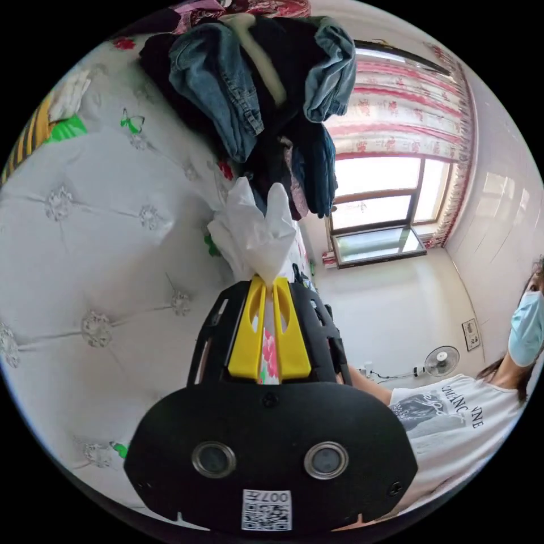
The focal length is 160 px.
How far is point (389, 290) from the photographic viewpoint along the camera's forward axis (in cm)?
218.9

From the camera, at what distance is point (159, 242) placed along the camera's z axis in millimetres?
193

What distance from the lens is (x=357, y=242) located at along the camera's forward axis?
8.551 ft

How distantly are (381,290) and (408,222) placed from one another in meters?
1.409

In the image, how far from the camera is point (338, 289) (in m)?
2.573

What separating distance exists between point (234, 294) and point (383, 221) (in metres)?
3.172

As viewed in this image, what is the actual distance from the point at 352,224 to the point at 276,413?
118.86 inches

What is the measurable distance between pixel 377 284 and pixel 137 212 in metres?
2.897

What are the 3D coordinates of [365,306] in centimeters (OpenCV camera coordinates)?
(146.7, 48.4, 225.0)

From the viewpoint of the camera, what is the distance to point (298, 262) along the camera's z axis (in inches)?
57.14

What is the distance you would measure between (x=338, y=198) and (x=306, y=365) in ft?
8.474

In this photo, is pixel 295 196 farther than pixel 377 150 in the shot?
No

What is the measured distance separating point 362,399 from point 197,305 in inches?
10.51

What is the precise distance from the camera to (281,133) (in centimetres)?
37.0

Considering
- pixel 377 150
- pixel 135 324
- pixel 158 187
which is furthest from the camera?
pixel 377 150

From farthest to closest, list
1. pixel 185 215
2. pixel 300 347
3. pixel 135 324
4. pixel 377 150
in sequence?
pixel 377 150
pixel 185 215
pixel 135 324
pixel 300 347

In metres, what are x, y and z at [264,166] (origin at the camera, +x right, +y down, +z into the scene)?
(-0.027, -0.361, 0.455)

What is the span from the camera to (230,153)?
33.3 centimetres

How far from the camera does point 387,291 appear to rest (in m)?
2.197

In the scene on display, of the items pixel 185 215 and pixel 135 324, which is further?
pixel 185 215

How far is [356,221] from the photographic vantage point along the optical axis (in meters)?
2.469

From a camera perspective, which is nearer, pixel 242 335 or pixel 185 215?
pixel 242 335

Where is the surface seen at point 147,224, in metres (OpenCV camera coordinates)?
(-0.175, -0.071, 0.173)
